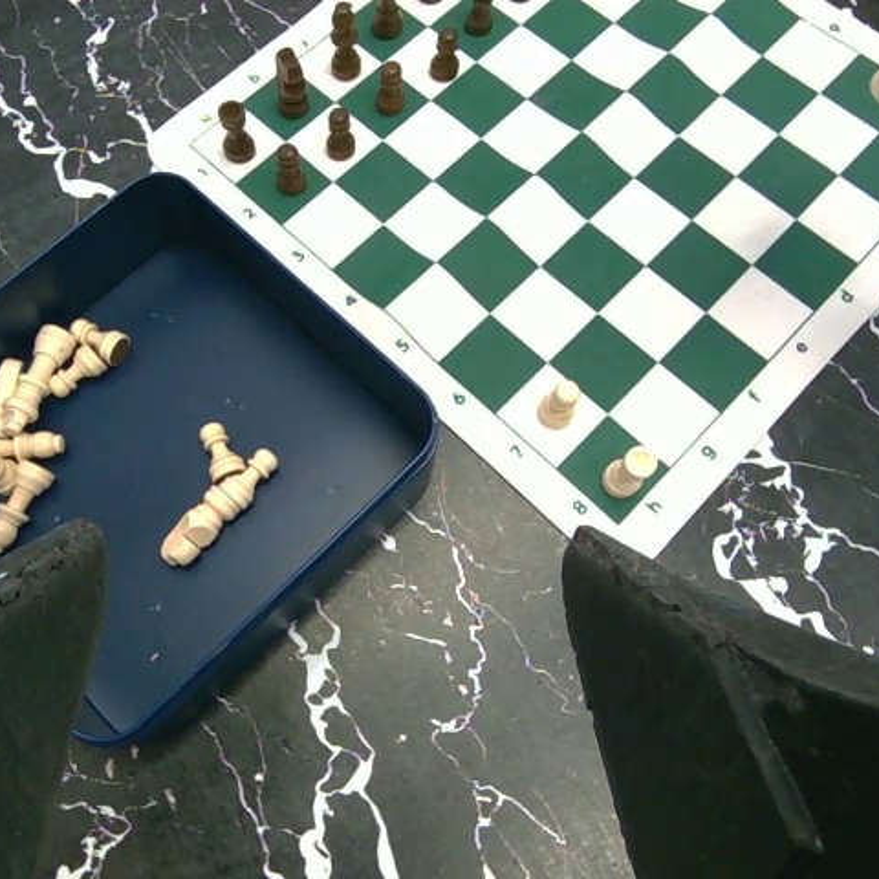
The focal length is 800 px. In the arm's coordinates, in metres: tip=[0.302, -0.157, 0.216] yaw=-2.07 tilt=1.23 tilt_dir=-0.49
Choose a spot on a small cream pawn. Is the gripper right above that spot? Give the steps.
Small cream pawn: pixel (625, 475)
Spot straight below the gripper: (351, 649)
Gap right in the picture ≈ 0.115 m
Gap up in the picture ≈ 0.069 m
Picture right, in the arm's axes = (cos(yaw), sin(yaw)) = (cos(-2.07), sin(-2.07)) = (-0.479, -0.878)
Picture up, in the arm's axes = (-sin(yaw), cos(yaw)) = (0.878, -0.479)
Move = gap right × picture right + gap up × picture up = 0.115 × (-0.479, -0.878) + 0.069 × (0.878, -0.479) = (0.005, -0.134) m
Target = tip + move = (0.302, -0.157) + (0.005, -0.134) = (0.307, -0.291) m
Distance to move = √(0.005² + (-0.134)²) = 0.134 m
Lined up (within 0.02 m)? 0.134 ≥ 0.02, so no
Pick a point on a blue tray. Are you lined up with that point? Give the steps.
Blue tray: pixel (248, 358)
Spot straight below the gripper: (351, 649)
Gap right in the picture ≈ -0.049 m
Gap up in the picture ≈ 0.136 m
Picture right, in the arm's axes = (cos(yaw), sin(yaw)) = (cos(-2.07), sin(-2.07)) = (-0.479, -0.878)
Picture up, in the arm's axes = (-sin(yaw), cos(yaw)) = (0.878, -0.479)
Move = gap right × picture right + gap up × picture up = -0.049 × (-0.479, -0.878) + 0.136 × (0.878, -0.479) = (0.143, -0.022) m
Target = tip + move = (0.302, -0.157) + (0.143, -0.022) = (0.445, -0.179) m
Distance to move = √(0.143² + (-0.022)²) = 0.145 m
Lined up (within 0.02 m)? 0.145 ≥ 0.02, so no
